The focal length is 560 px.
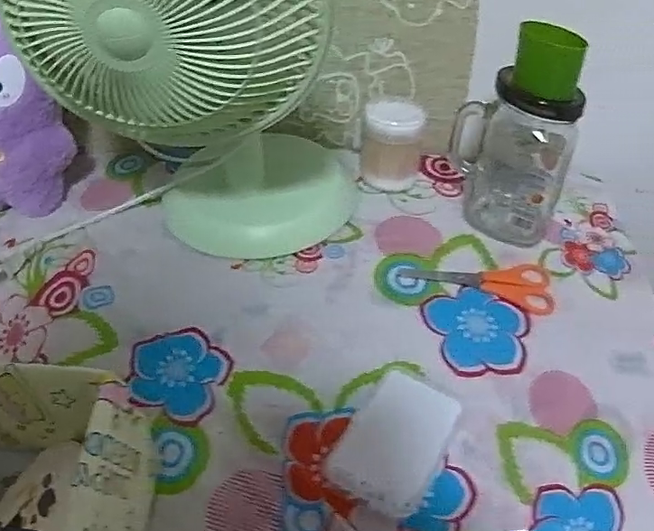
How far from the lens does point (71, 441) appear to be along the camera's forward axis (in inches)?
11.06

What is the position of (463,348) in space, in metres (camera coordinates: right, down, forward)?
(0.098, 0.056, 0.388)

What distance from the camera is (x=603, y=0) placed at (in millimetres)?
446

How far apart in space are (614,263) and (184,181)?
397 mm

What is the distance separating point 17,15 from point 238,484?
1.074ft

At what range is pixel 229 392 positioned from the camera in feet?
1.165

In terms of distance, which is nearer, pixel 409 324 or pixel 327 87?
pixel 409 324

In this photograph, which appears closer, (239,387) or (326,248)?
(239,387)

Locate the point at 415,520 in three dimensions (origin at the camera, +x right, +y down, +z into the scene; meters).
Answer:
(0.054, 0.145, 0.295)

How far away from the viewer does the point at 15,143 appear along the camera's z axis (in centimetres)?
45.3

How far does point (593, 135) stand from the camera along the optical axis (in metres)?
0.551

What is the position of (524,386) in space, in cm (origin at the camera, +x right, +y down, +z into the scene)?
(13.9, 7.9, 36.5)

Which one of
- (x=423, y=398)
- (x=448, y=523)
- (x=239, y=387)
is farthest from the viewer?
(x=239, y=387)

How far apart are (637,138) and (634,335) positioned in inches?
10.39

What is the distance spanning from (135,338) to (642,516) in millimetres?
377

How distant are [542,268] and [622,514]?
21.9cm

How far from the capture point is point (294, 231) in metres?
0.457

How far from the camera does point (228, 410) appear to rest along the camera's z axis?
1.132 feet

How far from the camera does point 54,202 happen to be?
0.502m

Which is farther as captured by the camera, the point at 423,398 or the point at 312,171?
the point at 312,171

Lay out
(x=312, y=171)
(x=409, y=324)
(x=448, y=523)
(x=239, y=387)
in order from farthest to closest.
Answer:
(x=312, y=171), (x=409, y=324), (x=239, y=387), (x=448, y=523)

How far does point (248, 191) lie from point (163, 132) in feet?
0.441

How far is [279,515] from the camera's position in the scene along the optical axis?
29.4 centimetres
